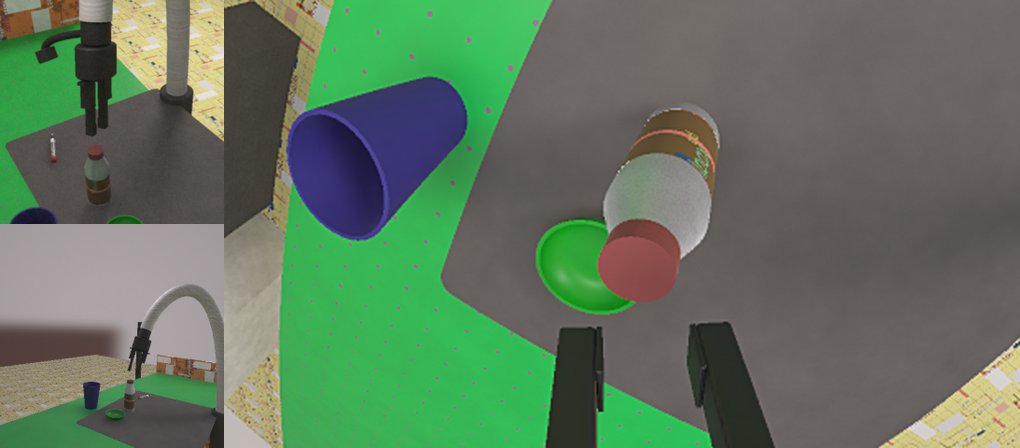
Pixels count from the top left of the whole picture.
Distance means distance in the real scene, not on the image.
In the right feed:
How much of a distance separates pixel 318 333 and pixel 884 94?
0.647m

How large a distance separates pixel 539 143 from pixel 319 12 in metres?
1.195

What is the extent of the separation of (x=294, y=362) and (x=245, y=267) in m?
1.141

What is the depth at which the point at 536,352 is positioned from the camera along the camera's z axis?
0.431 meters

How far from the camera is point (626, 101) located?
0.963 ft

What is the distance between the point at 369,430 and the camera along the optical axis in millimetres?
635

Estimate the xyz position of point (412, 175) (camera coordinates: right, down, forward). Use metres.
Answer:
(-0.119, -0.027, 0.257)

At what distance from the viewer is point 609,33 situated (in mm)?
274

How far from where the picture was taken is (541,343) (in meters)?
0.422

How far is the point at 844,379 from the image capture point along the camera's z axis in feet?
1.212

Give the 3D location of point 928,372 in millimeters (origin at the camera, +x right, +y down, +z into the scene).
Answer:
(261, 129, 347)

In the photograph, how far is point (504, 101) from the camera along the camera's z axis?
31.3cm

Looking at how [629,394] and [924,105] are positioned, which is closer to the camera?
[924,105]

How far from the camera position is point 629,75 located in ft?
0.936

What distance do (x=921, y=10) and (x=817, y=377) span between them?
0.962 feet
